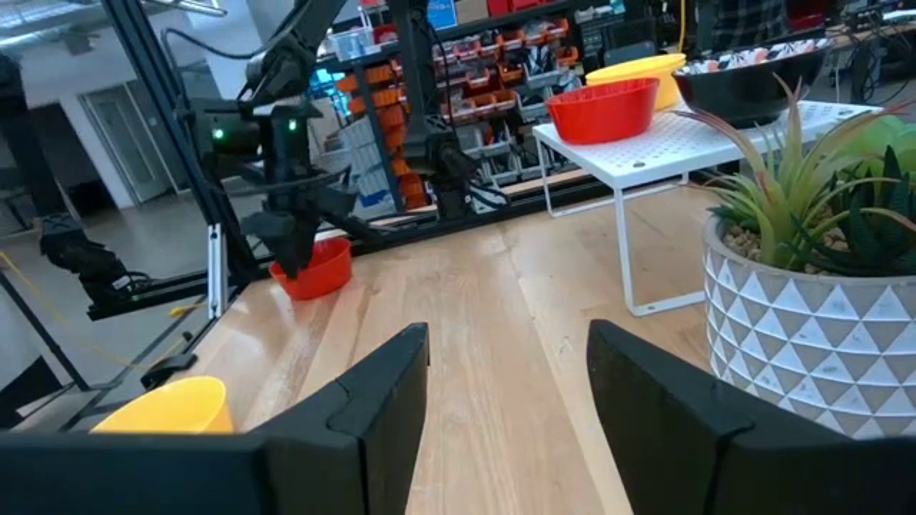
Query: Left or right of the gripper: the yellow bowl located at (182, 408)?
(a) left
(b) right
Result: a
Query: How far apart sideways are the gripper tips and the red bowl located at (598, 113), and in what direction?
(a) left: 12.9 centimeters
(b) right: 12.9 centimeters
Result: b
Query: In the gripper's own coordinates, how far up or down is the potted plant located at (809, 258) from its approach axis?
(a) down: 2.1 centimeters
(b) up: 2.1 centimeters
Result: a
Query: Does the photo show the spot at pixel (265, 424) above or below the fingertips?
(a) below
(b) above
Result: a
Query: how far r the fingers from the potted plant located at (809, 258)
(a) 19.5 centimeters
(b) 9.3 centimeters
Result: a
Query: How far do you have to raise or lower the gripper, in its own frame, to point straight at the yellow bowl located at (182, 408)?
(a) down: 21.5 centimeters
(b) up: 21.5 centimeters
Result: a
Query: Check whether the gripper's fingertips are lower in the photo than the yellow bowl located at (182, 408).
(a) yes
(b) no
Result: b
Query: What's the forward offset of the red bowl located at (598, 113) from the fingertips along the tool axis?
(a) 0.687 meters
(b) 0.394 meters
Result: b
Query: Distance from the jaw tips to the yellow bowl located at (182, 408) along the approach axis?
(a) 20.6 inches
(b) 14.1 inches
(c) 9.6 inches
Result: c
